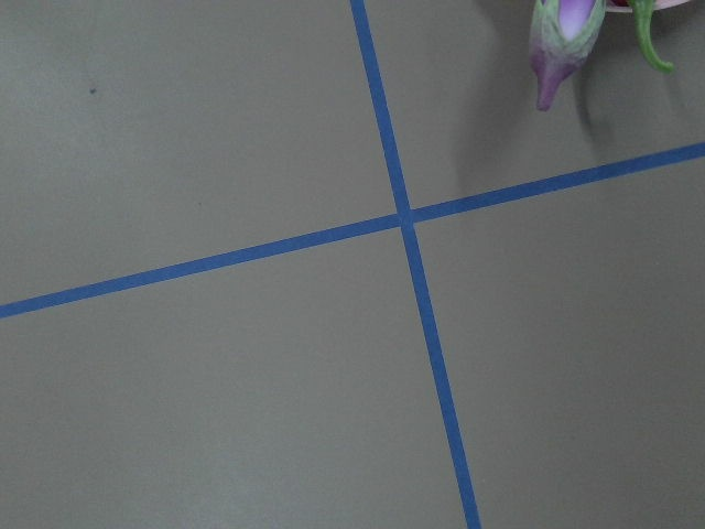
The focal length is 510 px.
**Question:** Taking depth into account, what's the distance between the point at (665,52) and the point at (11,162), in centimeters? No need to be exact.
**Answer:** 50 cm

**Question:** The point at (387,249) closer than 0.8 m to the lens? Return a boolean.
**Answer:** true

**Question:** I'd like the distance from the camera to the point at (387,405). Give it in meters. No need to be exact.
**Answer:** 0.39 m

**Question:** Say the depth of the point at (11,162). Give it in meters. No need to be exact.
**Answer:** 0.41 m

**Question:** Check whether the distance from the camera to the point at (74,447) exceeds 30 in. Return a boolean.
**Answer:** false

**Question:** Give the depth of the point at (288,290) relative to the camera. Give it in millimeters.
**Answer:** 393 mm

